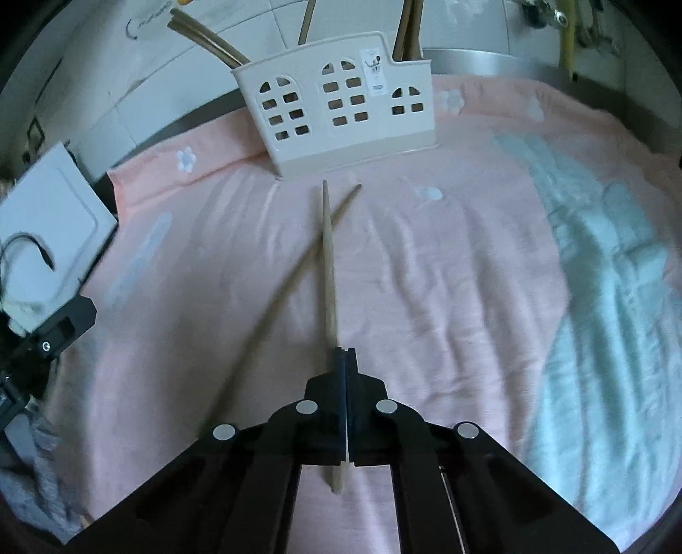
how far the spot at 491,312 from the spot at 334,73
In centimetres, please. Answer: 23.7
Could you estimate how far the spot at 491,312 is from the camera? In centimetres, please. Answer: 13.3
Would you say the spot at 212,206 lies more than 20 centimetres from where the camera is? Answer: yes
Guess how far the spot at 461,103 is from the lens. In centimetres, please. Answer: 27.2
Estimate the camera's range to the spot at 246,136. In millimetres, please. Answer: 314
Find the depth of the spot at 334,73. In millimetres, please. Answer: 181
